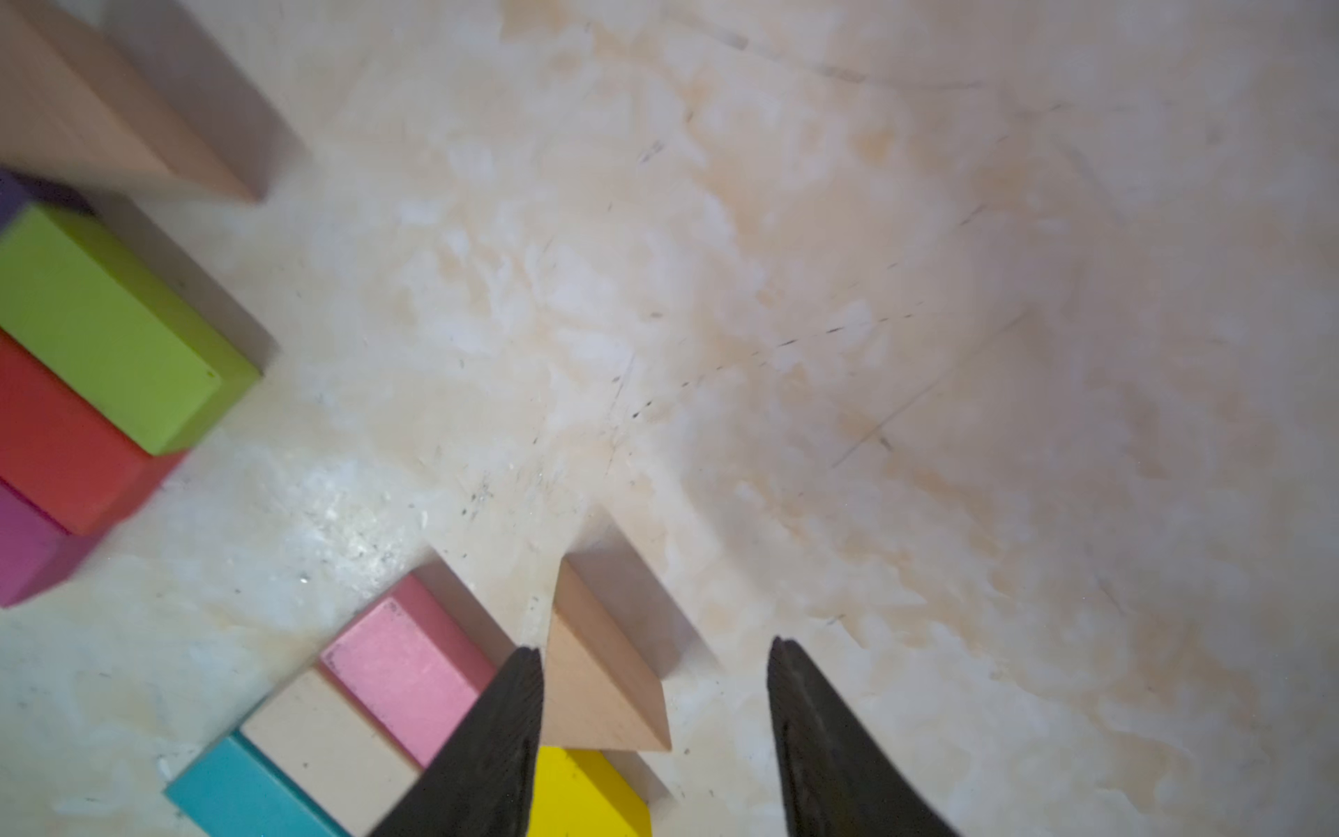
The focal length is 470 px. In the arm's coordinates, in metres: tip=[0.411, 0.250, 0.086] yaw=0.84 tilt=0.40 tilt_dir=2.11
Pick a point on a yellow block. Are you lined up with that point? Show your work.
Yellow block: at (580, 794)
Going straight down, the gripper lands at: (630, 541)
Offset right in the picture ≈ -0.017 m
Offset up in the picture ≈ -0.078 m
Picture right, in the arm's axes = (cos(yaw), sin(yaw)) = (cos(0.84), sin(0.84)) = (0.667, 0.745)
Picture up, in the arm's axes = (-sin(yaw), cos(yaw)) = (-0.745, 0.667)
Move = offset right · picture right + offset up · picture up = -0.017 · (0.667, 0.745) + (-0.078) · (-0.745, 0.667) = (0.047, -0.065) m
Target = tip + move = (0.411, 0.250) + (0.047, -0.065) = (0.458, 0.185) m
Length of the move = √(0.047² + (-0.065)²) = 0.080 m
Lined up (within 0.02 m)? 0.080 ≥ 0.02, so no
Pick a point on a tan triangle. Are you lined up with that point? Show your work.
Tan triangle: at (600, 681)
Going straight down, the gripper lands at: (630, 541)
Offset right in the picture ≈ -0.011 m
Offset up in the picture ≈ -0.028 m
Picture right, in the arm's axes = (cos(yaw), sin(yaw)) = (cos(0.84), sin(0.84)) = (0.667, 0.745)
Picture up, in the arm's axes = (-sin(yaw), cos(yaw)) = (-0.745, 0.667)
Move = offset right · picture right + offset up · picture up = -0.011 · (0.667, 0.745) + (-0.028) · (-0.745, 0.667) = (0.014, -0.027) m
Target = tip + move = (0.411, 0.250) + (0.014, -0.027) = (0.425, 0.223) m
Length of the move = √(0.014² + (-0.027)²) = 0.030 m
Lined up (within 0.02 m)? 0.030 ≥ 0.02, so no
